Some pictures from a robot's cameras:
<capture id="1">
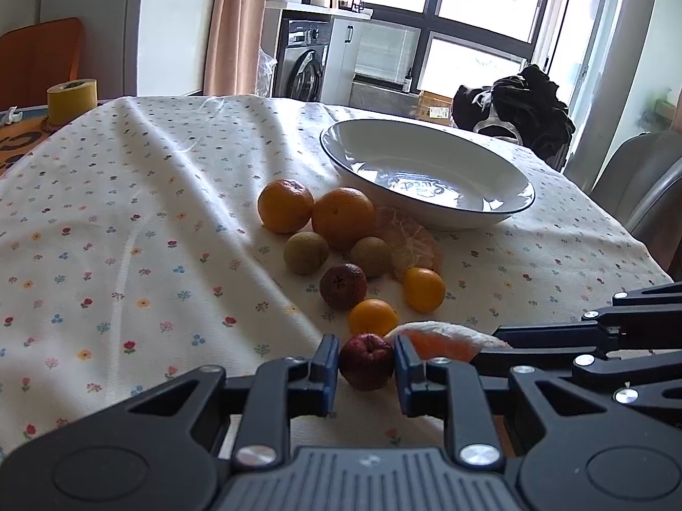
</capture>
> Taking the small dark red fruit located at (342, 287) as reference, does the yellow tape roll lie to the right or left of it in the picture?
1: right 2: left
2
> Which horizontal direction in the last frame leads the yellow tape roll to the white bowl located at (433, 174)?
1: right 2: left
1
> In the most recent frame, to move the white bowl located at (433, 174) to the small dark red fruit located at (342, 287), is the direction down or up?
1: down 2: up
1
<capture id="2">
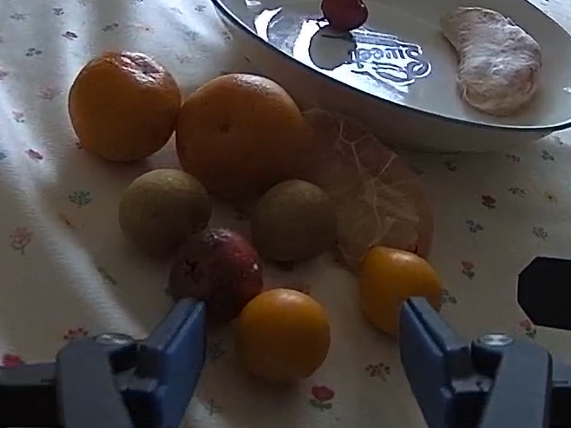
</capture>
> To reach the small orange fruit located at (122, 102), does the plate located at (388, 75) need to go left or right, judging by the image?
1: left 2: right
1
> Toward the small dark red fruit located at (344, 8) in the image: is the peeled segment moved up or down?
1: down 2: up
2
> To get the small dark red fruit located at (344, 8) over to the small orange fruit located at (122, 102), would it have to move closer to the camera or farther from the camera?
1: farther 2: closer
2
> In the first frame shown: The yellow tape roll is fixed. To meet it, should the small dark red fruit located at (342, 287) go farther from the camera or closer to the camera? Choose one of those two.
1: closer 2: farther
2
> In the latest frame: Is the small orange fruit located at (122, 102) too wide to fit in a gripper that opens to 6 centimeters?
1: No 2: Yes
1
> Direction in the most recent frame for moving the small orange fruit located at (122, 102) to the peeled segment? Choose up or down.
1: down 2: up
1
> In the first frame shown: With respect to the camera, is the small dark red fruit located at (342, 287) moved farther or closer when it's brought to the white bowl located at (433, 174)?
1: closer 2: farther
2
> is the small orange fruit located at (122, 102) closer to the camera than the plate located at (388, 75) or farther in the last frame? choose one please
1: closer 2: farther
1
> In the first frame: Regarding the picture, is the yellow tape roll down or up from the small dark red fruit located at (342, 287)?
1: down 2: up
2
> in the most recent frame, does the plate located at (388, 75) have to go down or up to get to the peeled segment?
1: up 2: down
2
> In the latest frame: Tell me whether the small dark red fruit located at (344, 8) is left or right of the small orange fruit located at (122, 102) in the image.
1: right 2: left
1
